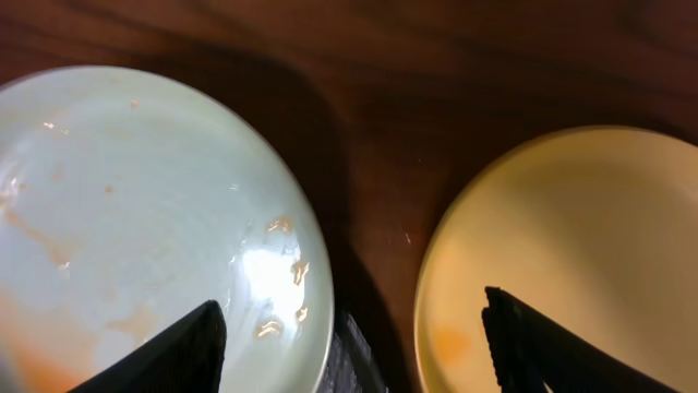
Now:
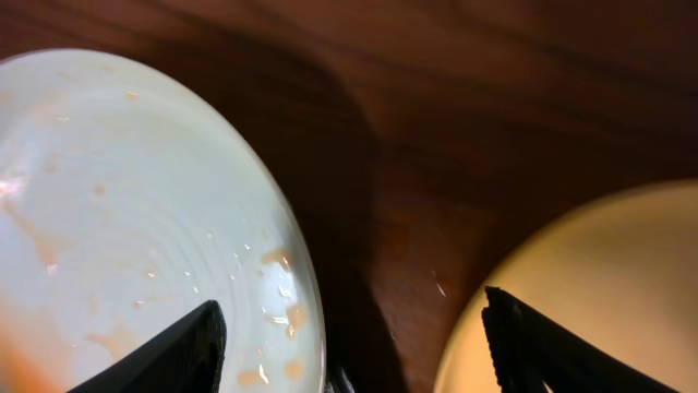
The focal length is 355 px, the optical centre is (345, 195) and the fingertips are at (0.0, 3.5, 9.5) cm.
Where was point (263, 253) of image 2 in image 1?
[266, 222]
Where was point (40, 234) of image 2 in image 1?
[51, 240]
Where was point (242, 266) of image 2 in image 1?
[248, 238]
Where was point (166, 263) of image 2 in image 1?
[179, 246]
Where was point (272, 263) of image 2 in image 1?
[275, 229]
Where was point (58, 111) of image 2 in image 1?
[58, 125]
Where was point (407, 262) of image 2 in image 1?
[380, 219]
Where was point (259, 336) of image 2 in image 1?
[269, 294]
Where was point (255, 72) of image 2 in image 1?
[233, 77]
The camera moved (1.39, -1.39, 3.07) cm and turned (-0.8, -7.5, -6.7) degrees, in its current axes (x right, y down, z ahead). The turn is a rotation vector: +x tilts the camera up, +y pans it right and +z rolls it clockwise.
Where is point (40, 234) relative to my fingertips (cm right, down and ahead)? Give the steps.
In image 1: (51, 240)
Lens distortion: small
Corrected for the turn = (51, 240) rotated by (0.8, 7.5, 6.7) degrees = (120, 202)
Shift in x = 120 - 40 = 80 px
Pixels from centre = 120 - 345 = -225 px
Depth = (focal length * move right - pixels from centre * move ahead) / shift = (355 * 1.39 - (-225) * 3.07) / 80 = (493.45 - (-690.75)) / 80 = 1184.2 / 80 = 14.8 cm
Right of the camera ≈ -12.9 cm
Down from the camera ≈ 1.7 cm
Offset = (right, down, depth) - fingertips = (-12.9, 1.7, 14.8) - (0.0, 3.5, 9.5) = (-12.9, -1.8, 5.3) cm
Would the fingertips close on that exact spot? no
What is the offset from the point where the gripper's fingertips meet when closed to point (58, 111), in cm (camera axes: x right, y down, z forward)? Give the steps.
In image 1: (58, 125)
Lens distortion: small
Corrected for the turn = (58, 125) rotated by (0.8, 7.5, 6.7) degrees = (136, 98)
Shift in x = 136 - 58 = 78 px
Pixels from centre = 136 - 345 = -209 px
Depth = (focal length * move right - pixels from centre * move ahead) / shift = (355 * 1.39 - (-209) * 3.07) / 78 = (493.45 - (-641.63)) / 78 = 1135.08 / 78 = 14.6 cm
Right of the camera ≈ -12.0 cm
Down from the camera ≈ -3.5 cm
Offset = (right, down, depth) - fingertips = (-12.0, -3.5, 14.6) - (0.0, 3.5, 9.5) = (-12.0, -7.0, 5.1) cm
Would the fingertips close on that exact spot? no
